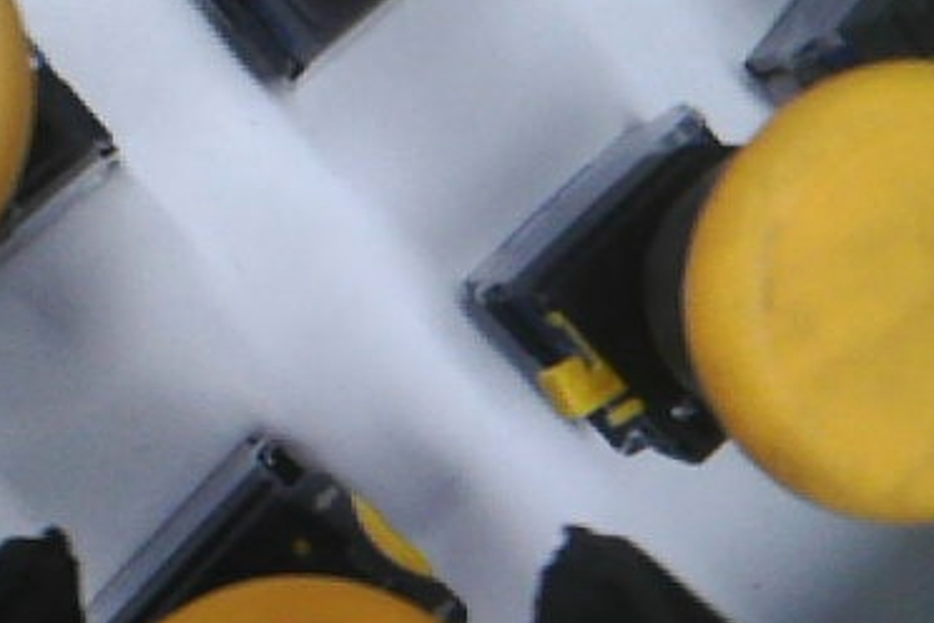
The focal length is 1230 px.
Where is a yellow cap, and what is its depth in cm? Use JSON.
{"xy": [900, 275], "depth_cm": 9.9}
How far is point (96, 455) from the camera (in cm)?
16.7
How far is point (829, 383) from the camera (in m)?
0.099
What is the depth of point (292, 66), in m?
0.152
